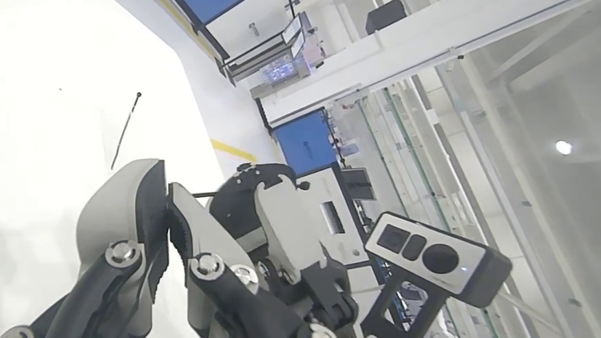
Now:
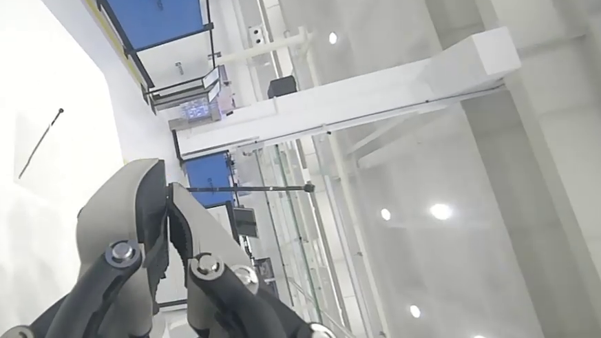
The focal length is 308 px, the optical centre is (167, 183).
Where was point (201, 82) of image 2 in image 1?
[281, 38]
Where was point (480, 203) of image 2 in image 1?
out of view
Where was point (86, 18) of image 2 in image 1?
[151, 4]
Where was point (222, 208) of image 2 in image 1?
[327, 172]
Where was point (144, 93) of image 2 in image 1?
[220, 67]
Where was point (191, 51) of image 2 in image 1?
[265, 7]
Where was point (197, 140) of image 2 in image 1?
[285, 103]
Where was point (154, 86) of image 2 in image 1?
[229, 56]
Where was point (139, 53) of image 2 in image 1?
[208, 26]
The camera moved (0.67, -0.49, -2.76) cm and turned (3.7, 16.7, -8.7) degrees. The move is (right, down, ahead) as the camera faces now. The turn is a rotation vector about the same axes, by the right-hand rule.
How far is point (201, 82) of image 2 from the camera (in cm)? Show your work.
Match in image 1: (281, 38)
Lens distortion: small
Corrected for the turn = (281, 38) rotated by (-3.7, -16.7, 8.7) degrees = (202, 81)
Shift in x = 202 - 201 = 1 px, too small to triangulate
Depth by eye ≈ 324.3 cm
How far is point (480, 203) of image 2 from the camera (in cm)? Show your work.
Match in image 1: out of view, so can't triangulate
Depth by eye ≈ 291.2 cm
